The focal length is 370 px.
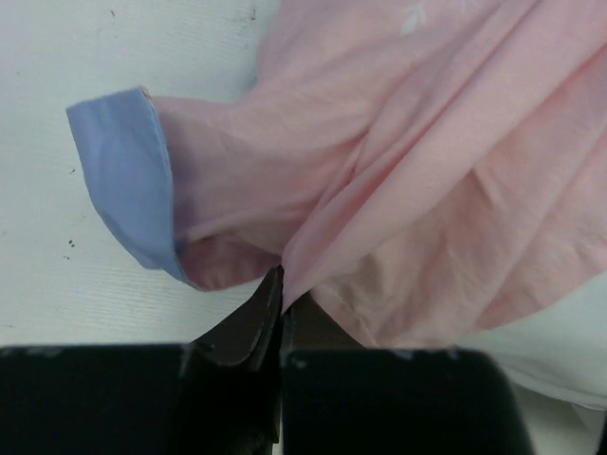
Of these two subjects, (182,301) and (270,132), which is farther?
(182,301)

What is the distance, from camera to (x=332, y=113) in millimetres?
181

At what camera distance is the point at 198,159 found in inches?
7.07

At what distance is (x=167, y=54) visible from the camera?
10.30 inches

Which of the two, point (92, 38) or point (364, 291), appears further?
point (92, 38)

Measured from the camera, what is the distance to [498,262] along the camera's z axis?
0.621 ft

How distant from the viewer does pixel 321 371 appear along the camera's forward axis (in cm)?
3.2

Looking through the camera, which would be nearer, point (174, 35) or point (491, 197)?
point (491, 197)

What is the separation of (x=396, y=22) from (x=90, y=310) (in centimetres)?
27.4

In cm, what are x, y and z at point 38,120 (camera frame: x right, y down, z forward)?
(-17.8, -7.5, 25.0)

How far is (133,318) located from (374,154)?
0.217m

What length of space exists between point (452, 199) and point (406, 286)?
5.1 cm

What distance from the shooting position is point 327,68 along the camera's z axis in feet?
0.594

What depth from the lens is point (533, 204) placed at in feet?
0.616

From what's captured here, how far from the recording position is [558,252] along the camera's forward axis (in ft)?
0.633

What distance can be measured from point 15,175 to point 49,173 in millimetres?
21

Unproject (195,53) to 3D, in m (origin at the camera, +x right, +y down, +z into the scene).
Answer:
(-0.076, -0.128, 0.266)
